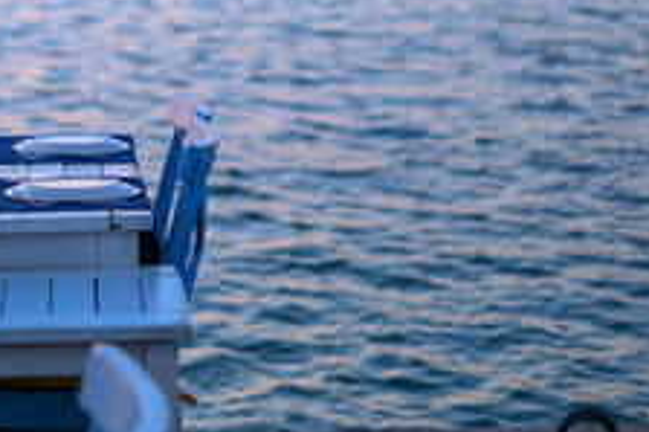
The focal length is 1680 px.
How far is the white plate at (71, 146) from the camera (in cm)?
409.4
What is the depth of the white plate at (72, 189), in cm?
344.7
